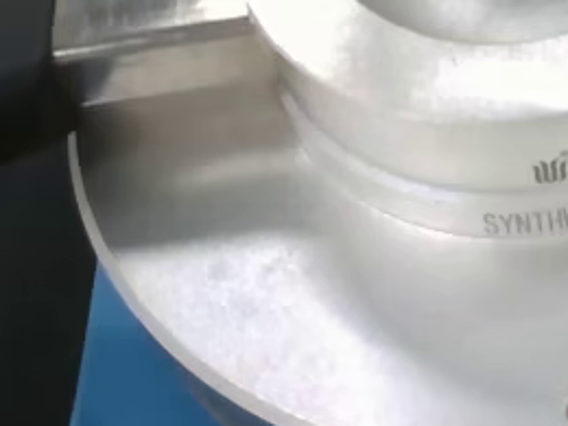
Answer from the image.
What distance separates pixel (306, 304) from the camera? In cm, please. 18.5 centimetres
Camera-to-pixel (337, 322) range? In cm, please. 18.2 centimetres
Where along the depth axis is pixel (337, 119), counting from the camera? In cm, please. 17.9 centimetres
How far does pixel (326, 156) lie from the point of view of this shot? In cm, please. 19.0 centimetres
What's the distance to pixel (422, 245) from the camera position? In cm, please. 18.5 centimetres
